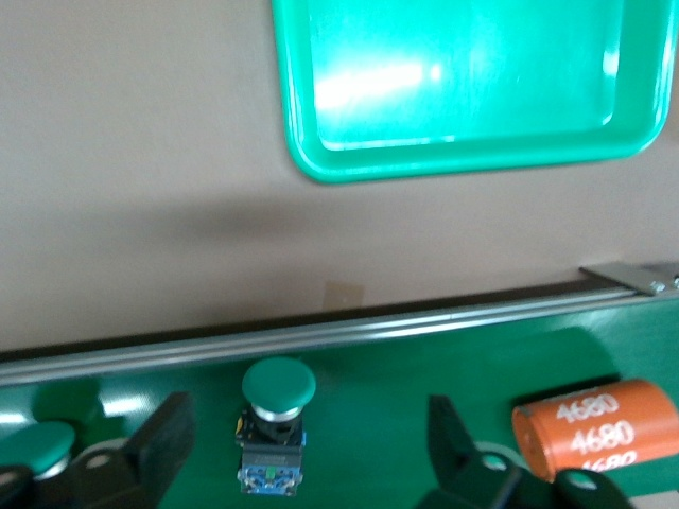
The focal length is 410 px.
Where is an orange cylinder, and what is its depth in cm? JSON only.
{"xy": [619, 424], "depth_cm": 24.5}
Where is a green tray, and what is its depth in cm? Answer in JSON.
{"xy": [399, 87], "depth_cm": 27.4}
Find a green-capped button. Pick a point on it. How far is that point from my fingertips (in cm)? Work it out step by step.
Where the fingertips would meet: pixel (315, 405), depth: about 16.4 cm
Green-capped button: pixel (279, 384), depth: about 22.7 cm
Ahead = object depth - fingertip depth = 22.7 - 16.4 = 6.3 cm
Right of the fingertips: about -2.4 cm
Down from the fingertips: about 1.1 cm
Distance = sqrt(ahead^2 + right^2 + down^2) = sqrt(6.3^2 + (-2.4)^2 + 1.1^2) = 6.8 cm
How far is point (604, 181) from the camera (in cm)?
30.4
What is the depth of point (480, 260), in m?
0.310
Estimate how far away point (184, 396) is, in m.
0.143
